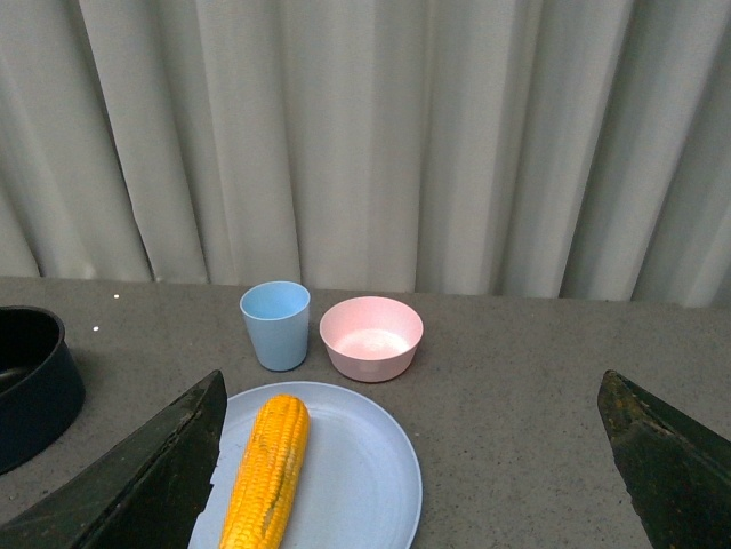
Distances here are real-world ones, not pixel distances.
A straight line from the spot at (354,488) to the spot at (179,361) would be 28 centimeters long.
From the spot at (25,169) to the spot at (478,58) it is 62 centimeters.
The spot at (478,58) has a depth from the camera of 52 centimeters.
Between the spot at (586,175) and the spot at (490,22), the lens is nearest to the spot at (490,22).
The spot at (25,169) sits 63 centimeters from the camera.
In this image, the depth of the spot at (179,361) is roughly 55 centimeters.
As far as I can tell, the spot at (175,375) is 53 centimeters from the camera.
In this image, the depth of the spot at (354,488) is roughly 39 centimeters.
